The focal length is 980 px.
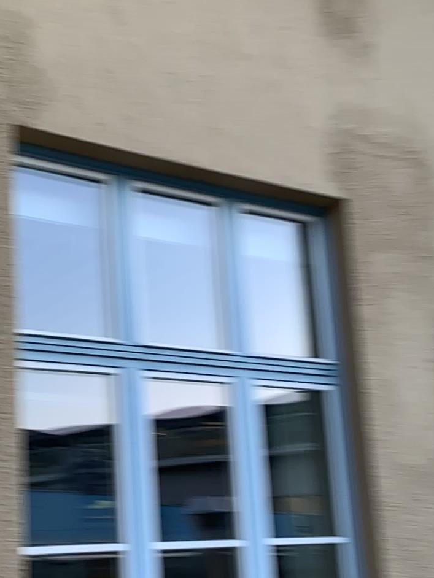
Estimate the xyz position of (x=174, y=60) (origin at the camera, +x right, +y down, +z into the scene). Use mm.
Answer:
(-193, -1015, 4468)

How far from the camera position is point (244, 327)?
4502 millimetres

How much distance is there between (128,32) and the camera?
4347 millimetres

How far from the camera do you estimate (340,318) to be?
481cm

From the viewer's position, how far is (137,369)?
13.4ft

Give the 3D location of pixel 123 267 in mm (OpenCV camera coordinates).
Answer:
(-397, -91, 4188)

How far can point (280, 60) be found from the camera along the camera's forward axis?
4.88 m

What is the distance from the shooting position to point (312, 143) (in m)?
4.87

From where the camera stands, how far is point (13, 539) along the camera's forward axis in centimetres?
339

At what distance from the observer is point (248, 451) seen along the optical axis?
4.32m

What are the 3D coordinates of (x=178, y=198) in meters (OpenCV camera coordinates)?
(-0.17, -0.40, 4.45)

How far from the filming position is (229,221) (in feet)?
15.1
